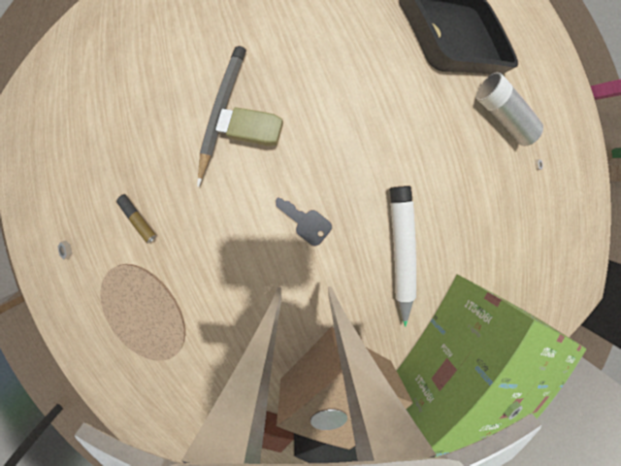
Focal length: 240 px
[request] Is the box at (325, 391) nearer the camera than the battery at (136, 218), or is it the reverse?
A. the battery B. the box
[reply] B. the box
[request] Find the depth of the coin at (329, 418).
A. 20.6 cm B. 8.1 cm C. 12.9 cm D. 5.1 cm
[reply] C. 12.9 cm
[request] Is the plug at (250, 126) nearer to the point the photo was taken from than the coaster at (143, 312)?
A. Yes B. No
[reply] A. Yes
